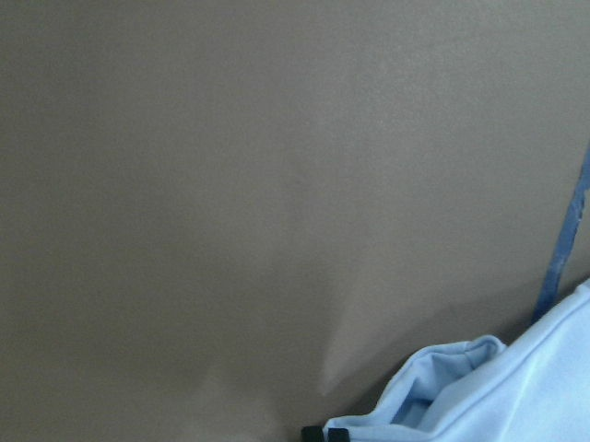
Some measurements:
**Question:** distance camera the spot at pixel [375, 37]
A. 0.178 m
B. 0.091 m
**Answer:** A.

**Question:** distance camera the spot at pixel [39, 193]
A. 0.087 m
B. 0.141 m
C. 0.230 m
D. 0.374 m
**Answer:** B.

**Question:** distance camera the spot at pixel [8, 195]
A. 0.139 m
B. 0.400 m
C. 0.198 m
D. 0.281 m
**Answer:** A.

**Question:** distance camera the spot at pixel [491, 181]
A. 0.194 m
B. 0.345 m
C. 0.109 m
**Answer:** A.

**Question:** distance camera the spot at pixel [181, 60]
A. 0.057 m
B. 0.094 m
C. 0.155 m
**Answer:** C.

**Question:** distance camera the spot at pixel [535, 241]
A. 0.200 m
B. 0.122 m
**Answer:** A.

